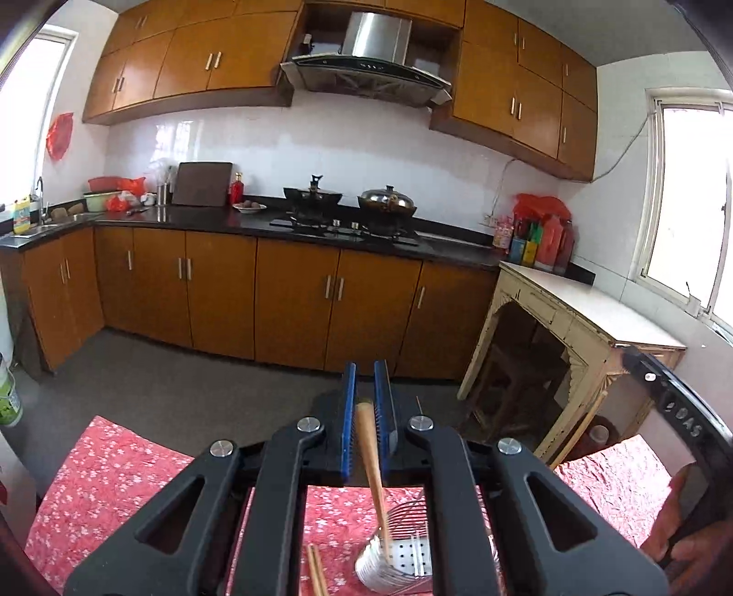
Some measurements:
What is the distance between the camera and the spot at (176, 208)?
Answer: 1.38 metres
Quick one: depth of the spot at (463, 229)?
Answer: 1.76 metres
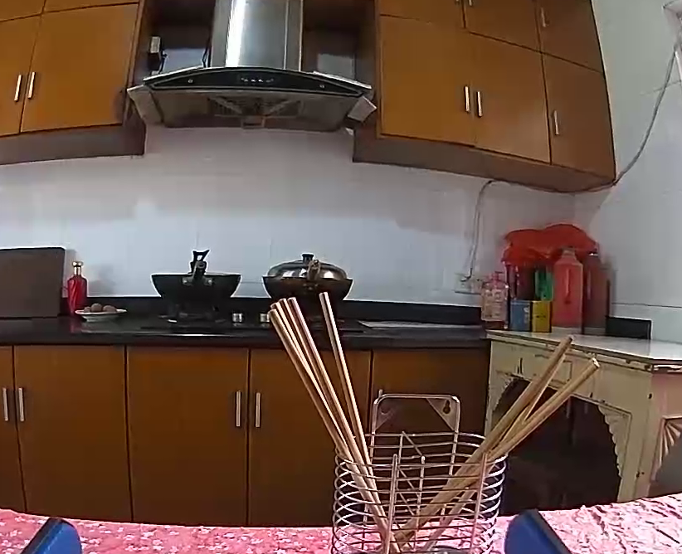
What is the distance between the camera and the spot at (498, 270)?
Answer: 2.19 metres
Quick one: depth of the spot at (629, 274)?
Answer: 1.94 metres
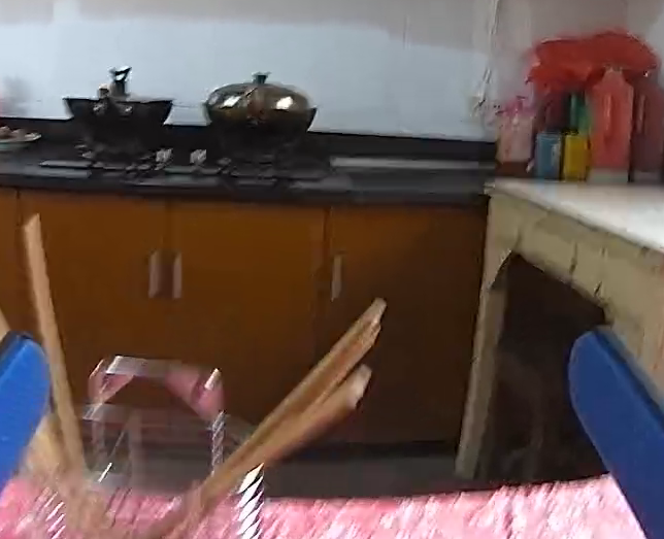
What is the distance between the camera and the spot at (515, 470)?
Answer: 1.49 metres
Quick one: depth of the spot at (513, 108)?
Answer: 1.97 metres
